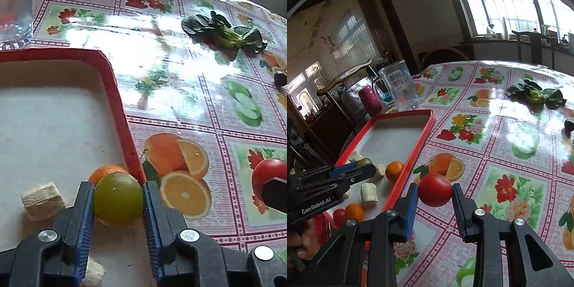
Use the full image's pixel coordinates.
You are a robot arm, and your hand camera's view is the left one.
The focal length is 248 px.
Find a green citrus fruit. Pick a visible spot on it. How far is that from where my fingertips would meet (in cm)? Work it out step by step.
Where the fingertips would meet: pixel (116, 189), depth ≈ 13.1 cm
Green citrus fruit: pixel (118, 197), depth ≈ 11.0 cm
Ahead = object depth - fingertip depth = 11.0 - 13.1 = -2.1 cm
Right of the fingertips ≈ 0.1 cm
Down from the fingertips ≈ -0.2 cm
Distance = √(ahead² + right² + down²) = √((-2.1)² + 0.1² + (-0.2)²) = 2.1 cm
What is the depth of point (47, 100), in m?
0.245
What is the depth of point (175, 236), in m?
0.080
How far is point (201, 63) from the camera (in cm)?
35.1
